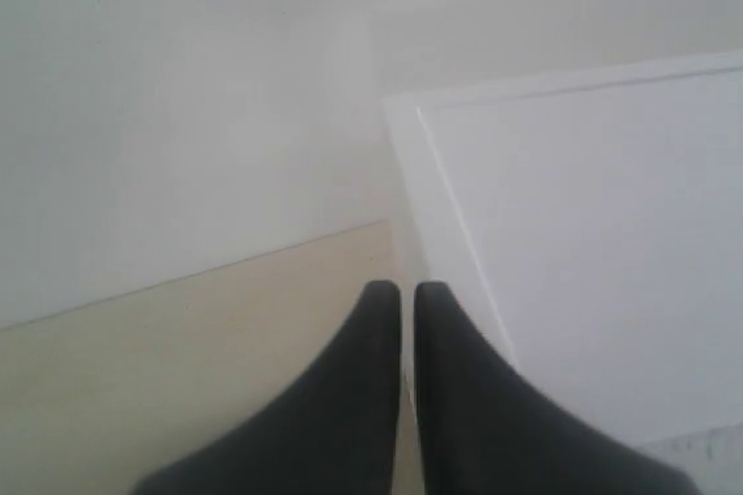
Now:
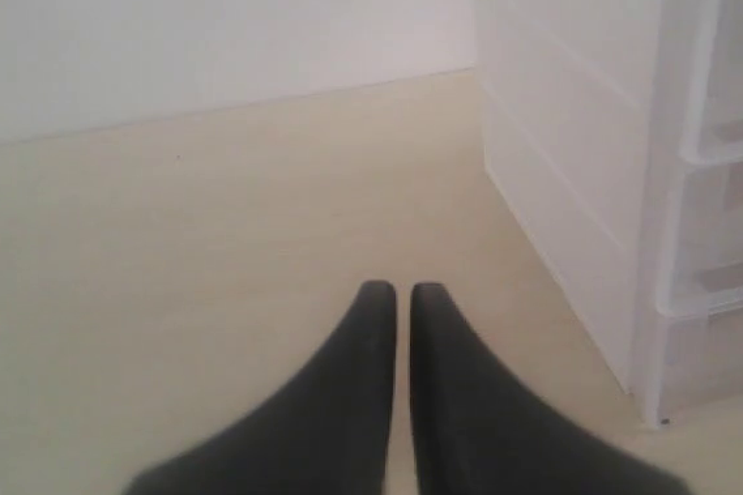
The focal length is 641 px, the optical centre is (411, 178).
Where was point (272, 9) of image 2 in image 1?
[36, 227]
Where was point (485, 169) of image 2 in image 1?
hidden
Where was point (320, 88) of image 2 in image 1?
[110, 295]
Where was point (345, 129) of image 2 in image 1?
[137, 371]
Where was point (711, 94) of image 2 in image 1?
out of view
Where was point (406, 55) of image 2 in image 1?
[213, 249]
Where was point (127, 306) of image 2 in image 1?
out of view
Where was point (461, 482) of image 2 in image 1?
on the gripper
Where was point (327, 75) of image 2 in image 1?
[116, 281]
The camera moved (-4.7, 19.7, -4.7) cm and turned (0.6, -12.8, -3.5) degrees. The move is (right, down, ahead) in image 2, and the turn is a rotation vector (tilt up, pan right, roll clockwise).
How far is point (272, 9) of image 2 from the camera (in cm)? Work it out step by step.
In image 1: (36, 227)
Lens distortion: small
Without the rotation = (36, 227) rotated by (-0.6, 12.8, 3.5) degrees = (206, 212)
Shift in y = 212 - 9 = 203 px
Pixels from centre = 212 - 178 = 34 px
Depth = (focal length · move down - pixels from centre · move ahead) / shift = (641 · 19.7 - 34 · (-4.7)) / 203 = (12627.7 - (-159.8)) / 203 = 12787.5 / 203 = 63.0 cm
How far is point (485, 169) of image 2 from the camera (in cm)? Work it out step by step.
In image 1: hidden, so can't triangulate
Depth ≈ 51.9 cm
